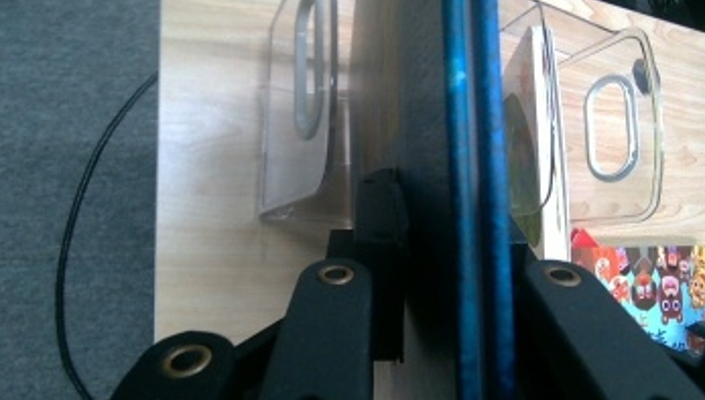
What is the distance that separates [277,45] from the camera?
0.343m

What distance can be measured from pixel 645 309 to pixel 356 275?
0.495 m

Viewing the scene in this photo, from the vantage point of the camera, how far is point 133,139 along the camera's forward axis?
2.955ft

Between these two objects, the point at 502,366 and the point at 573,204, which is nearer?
the point at 502,366

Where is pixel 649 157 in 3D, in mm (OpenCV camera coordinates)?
(213, -31, 303)

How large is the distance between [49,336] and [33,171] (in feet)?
0.979

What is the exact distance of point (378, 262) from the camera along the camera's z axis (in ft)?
0.275

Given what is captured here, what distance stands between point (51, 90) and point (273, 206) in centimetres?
77.9

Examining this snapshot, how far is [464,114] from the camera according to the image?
0.065 m

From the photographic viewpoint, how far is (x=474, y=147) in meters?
0.065

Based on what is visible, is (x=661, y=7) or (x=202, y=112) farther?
(x=661, y=7)

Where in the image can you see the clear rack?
(299, 110)

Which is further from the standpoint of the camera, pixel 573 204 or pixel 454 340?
pixel 573 204

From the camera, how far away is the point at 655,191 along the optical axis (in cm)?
29.0

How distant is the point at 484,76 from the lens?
64mm

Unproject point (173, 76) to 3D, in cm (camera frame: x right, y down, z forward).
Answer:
(-12.5, -8.7, 31.7)

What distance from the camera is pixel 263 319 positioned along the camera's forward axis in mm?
319

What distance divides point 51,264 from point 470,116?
95.2 cm
